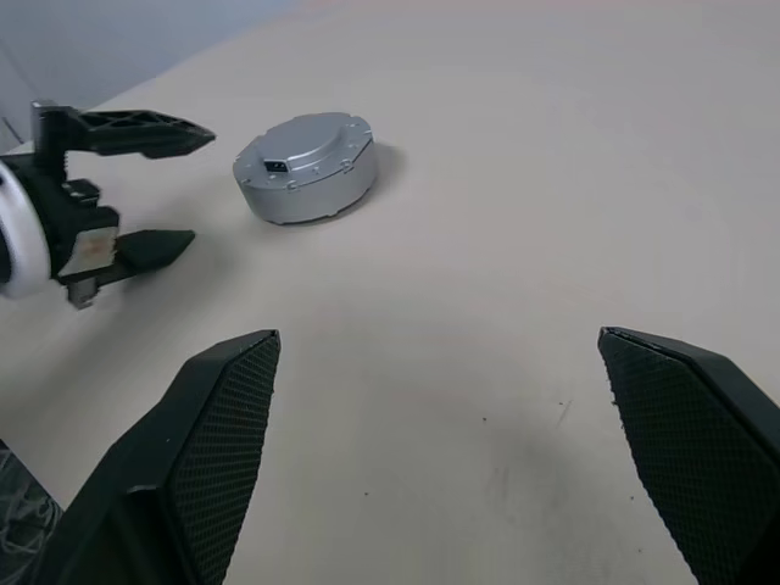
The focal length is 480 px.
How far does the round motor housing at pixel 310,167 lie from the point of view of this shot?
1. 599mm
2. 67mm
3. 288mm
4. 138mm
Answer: 3.
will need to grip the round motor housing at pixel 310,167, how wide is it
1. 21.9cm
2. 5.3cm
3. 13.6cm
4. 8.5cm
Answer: 4.
